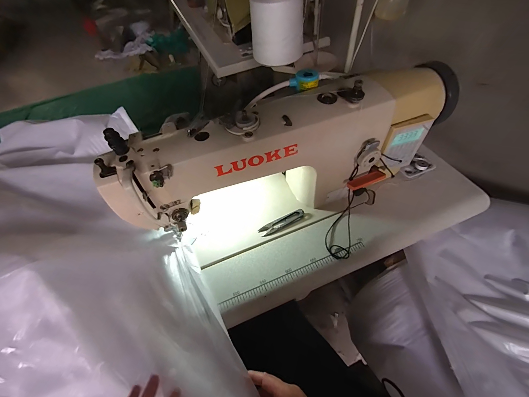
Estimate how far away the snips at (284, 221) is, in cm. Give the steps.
Endpoints: (258, 232), (302, 209)
True size ≈ 10.1 cm
Apparent size = √((302 − 258)² + (232 − 209)²) = 50 px
Focal length ≈ 240 px
Depth = focal length × true size ÷ apparent size = 240 × 10.1 ÷ 50 = 48.5 cm
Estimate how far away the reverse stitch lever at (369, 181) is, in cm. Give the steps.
Endpoints: (348, 188), (384, 172)
True size ≈ 7.5 cm
Apparent size = √((384 − 348)² + (188 − 172)²) = 39 px
Depth = focal length × true size ÷ apparent size = 240 × 7.5 ÷ 39 = 46.2 cm
